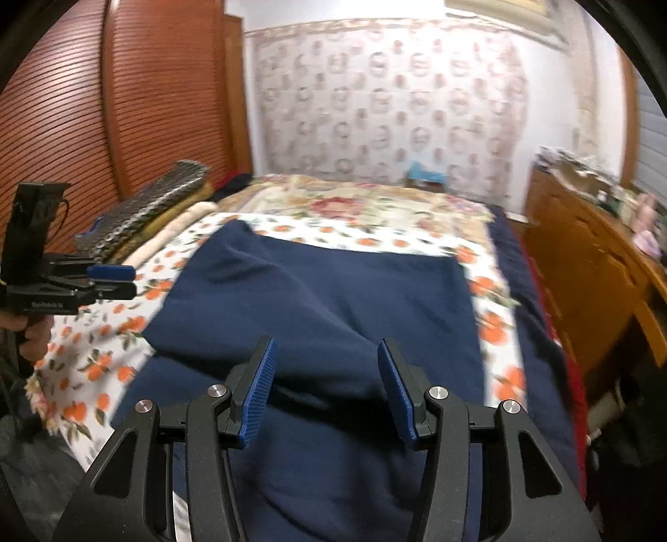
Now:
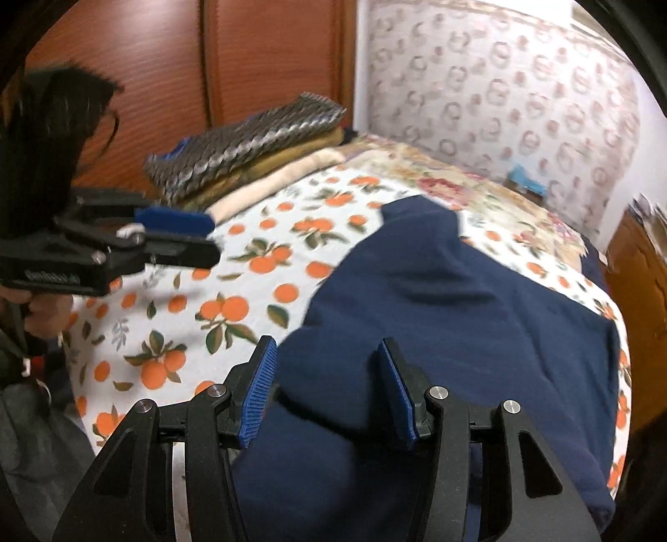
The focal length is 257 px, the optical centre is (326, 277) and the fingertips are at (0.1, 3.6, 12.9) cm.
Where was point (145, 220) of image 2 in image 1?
[92, 273]
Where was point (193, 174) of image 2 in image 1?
[106, 242]
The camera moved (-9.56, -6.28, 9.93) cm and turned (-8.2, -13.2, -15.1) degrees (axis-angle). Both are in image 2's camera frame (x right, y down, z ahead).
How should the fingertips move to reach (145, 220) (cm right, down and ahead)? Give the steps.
In image 1: (92, 273)
Lens distortion: too large to triangulate
Estimated depth ≈ 14.6 cm
Right of the camera ≈ -12.8 cm
Down from the camera ≈ -4.0 cm
Offset = (right, down, depth) − fingertips = (-12.8, -4.0, 14.6) − (0.1, 3.6, 12.9) = (-12.9, -7.6, 1.7) cm
Would closing now pinch that exact spot? no
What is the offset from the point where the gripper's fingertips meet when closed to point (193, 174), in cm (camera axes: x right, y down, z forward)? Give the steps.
In image 1: (106, 242)
Lens distortion: too large to triangulate
Estimated depth ≈ 25.0 cm
Right of the camera ≈ -15.3 cm
Down from the camera ≈ -11.8 cm
Offset = (right, down, depth) − fingertips = (-15.3, -11.8, 25.0) − (0.1, 3.6, 12.9) = (-15.4, -15.4, 12.1) cm
Would closing now pinch that exact spot? no
